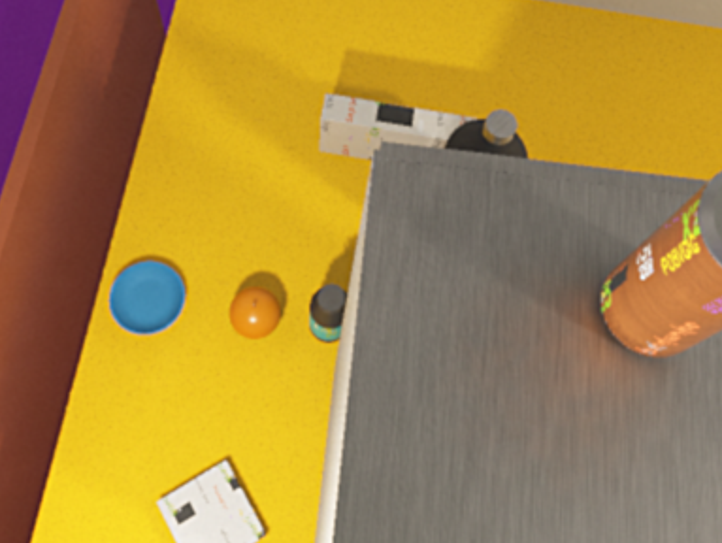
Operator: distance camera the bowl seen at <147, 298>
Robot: The depth is 1106 mm.
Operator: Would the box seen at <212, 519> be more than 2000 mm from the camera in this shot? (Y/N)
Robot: N
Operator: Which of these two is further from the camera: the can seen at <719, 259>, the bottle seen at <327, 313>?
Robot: The bottle is further away.
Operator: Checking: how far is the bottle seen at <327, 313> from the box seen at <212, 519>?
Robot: Somewhere around 253 mm.
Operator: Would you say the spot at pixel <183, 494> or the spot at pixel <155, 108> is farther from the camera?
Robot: The spot at pixel <155, 108> is further.
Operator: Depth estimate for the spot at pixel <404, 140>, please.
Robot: Its depth is about 1110 mm.
